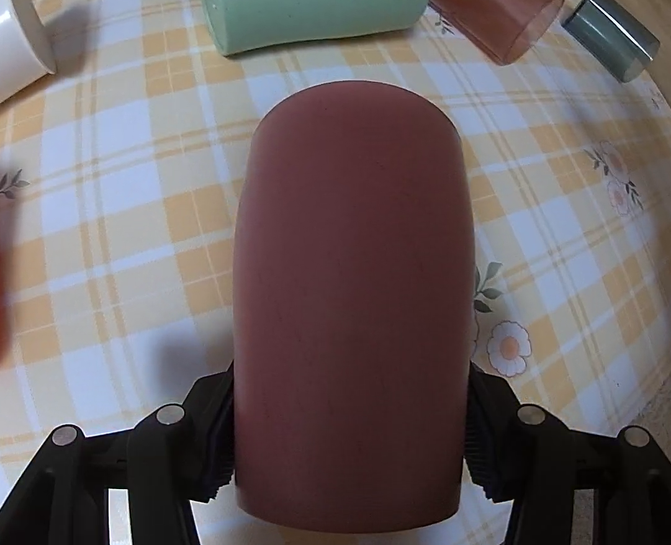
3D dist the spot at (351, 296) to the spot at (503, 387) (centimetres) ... 4.9
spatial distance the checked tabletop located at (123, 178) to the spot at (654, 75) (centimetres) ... 59.4
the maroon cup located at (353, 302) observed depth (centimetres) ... 7.7
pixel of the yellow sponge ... Can't see any yellow sponge.
